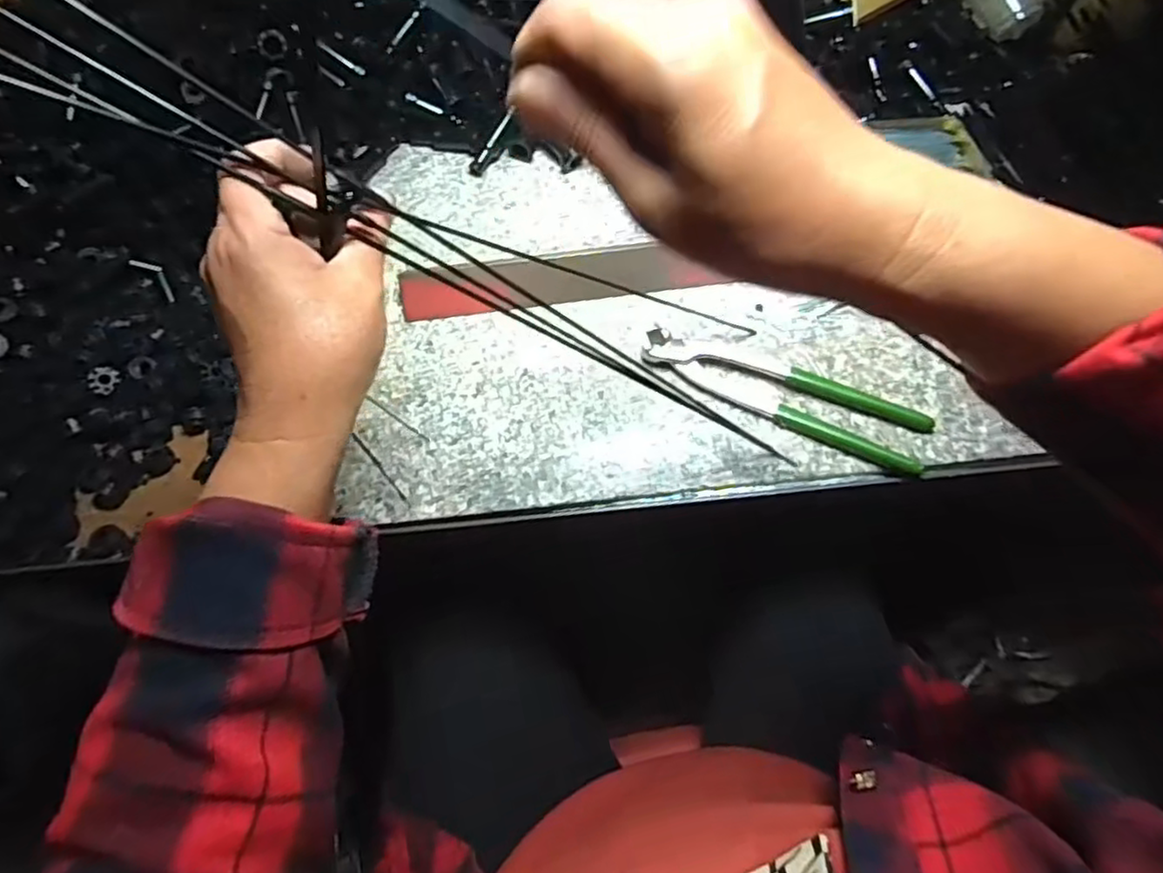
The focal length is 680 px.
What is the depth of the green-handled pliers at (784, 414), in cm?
46.8
